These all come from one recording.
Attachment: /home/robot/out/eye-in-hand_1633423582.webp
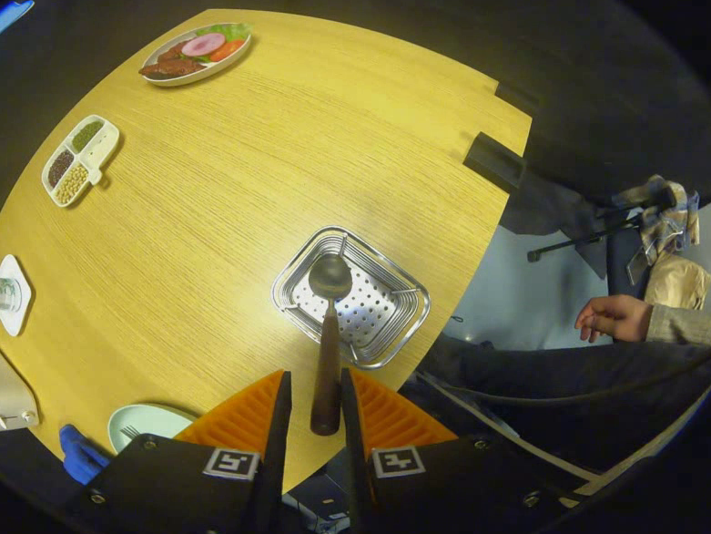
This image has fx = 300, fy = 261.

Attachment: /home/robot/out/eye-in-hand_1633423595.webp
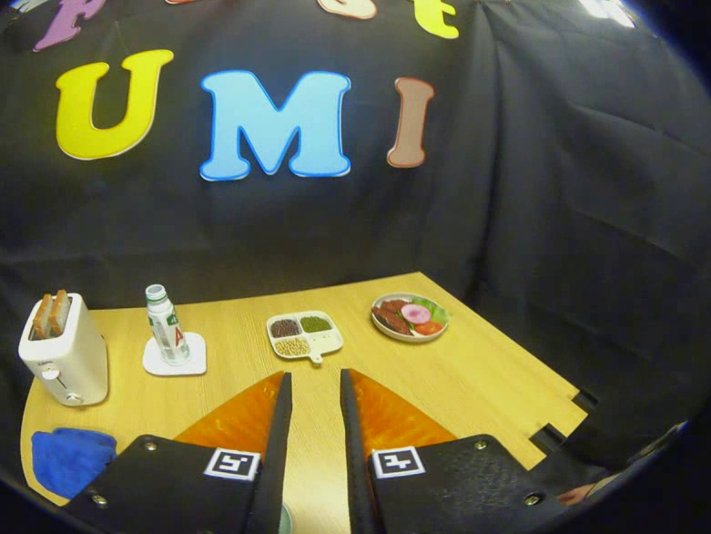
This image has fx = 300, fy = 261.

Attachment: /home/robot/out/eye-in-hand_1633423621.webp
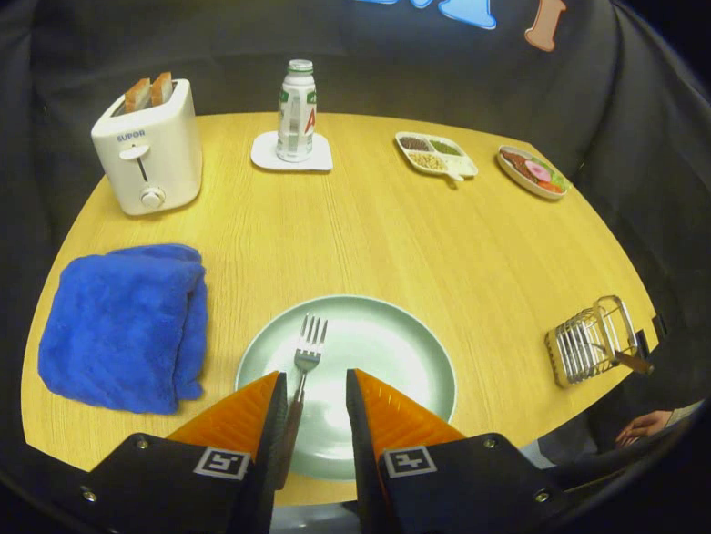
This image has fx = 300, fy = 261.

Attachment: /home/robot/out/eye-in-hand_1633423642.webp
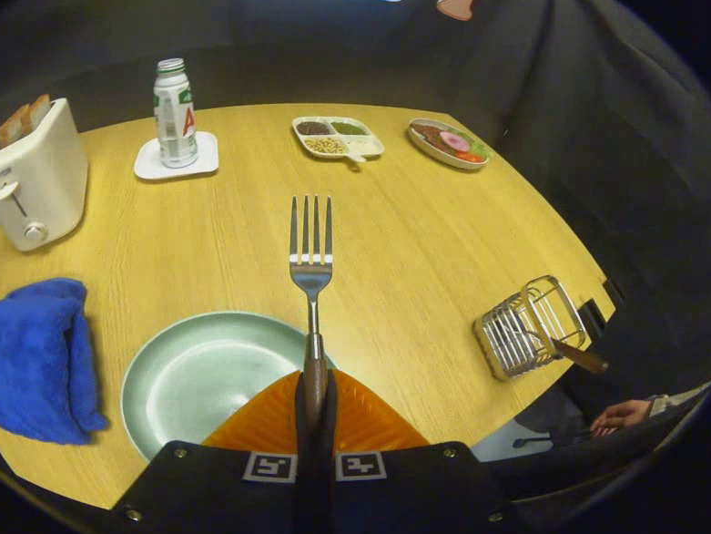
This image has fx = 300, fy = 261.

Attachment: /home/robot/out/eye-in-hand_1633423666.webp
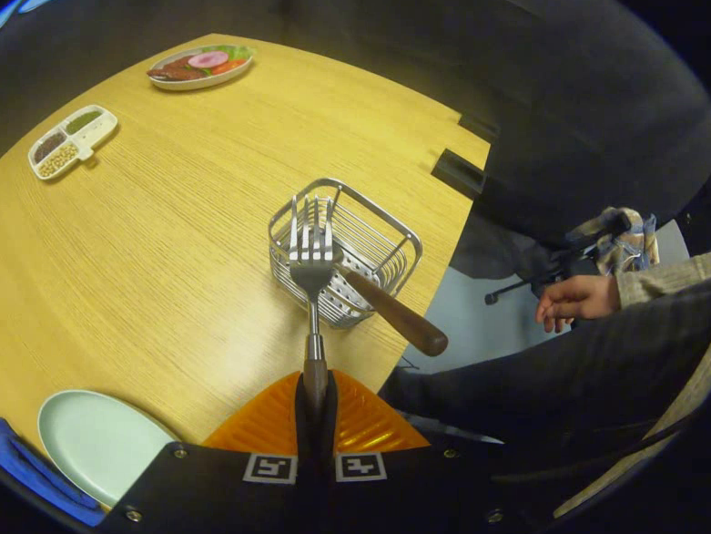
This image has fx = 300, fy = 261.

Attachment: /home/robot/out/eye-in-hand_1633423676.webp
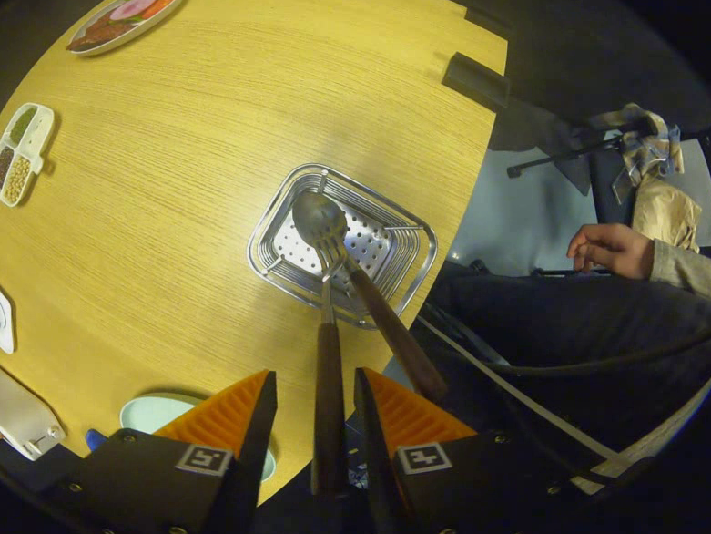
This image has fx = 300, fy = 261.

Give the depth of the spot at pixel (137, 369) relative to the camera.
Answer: 251 mm
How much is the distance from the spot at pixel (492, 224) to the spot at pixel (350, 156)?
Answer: 1122 mm
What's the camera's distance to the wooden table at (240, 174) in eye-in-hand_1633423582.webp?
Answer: 312 mm
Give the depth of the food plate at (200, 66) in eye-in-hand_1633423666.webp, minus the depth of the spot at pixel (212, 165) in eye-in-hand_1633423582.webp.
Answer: 65 mm
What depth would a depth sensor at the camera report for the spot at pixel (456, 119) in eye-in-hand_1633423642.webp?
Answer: 905 mm
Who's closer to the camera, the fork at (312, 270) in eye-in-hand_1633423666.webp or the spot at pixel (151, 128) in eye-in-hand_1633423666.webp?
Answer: the fork at (312, 270) in eye-in-hand_1633423666.webp
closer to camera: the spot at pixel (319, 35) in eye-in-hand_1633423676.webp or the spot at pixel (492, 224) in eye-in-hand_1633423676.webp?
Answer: the spot at pixel (319, 35) in eye-in-hand_1633423676.webp
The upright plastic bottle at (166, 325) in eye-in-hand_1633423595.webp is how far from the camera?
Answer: 454 mm
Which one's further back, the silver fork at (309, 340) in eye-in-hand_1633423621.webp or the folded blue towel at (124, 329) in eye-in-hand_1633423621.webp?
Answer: the silver fork
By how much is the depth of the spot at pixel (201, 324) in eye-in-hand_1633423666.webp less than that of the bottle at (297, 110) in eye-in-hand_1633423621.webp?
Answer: 152 mm
